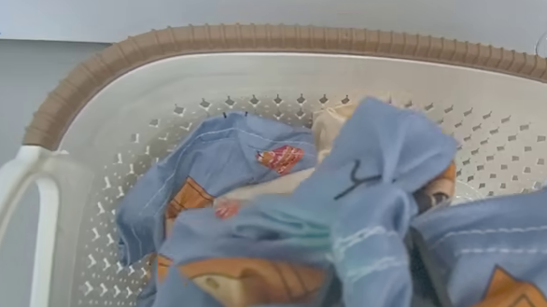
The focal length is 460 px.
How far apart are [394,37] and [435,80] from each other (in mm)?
38

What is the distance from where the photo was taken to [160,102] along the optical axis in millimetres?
237

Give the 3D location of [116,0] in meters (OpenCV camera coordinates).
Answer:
(-0.087, -0.087, 0.291)

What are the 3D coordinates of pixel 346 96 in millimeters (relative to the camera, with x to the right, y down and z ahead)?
(40, -31, 252)

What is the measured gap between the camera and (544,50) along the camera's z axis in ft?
1.09

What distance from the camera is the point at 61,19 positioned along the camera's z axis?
0.31 m

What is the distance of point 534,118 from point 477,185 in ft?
0.29

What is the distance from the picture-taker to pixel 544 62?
0.714 feet

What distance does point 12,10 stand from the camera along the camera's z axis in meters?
0.30

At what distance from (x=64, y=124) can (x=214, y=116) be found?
0.07 m

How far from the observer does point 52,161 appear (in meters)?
0.22

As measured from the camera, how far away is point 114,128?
237 millimetres

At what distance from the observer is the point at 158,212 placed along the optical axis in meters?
0.25

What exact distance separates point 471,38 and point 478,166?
97mm

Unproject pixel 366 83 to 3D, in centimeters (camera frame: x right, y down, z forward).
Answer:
(4.9, -3.7, 24.2)

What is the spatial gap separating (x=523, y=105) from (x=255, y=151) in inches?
5.98

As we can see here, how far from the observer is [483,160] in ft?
0.98
